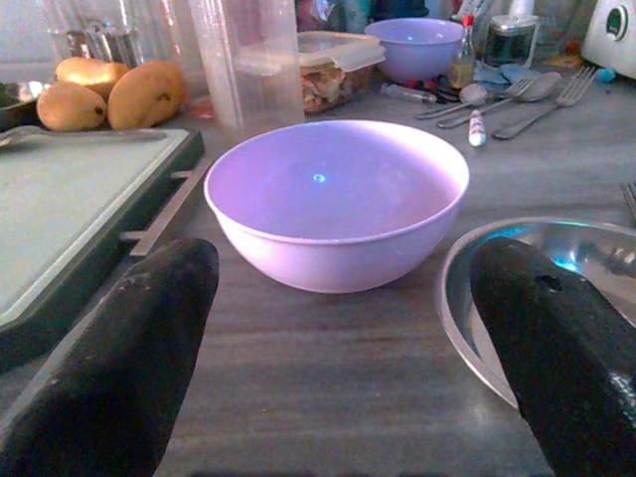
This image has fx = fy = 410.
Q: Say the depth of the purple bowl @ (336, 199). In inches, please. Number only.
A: 10.8
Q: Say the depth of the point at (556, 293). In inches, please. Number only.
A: 2.7
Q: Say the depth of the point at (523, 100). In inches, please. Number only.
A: 18.3
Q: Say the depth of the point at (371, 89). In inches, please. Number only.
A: 20.7
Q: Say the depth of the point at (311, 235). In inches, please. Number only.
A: 10.2
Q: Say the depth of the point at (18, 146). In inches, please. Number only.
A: 16.0
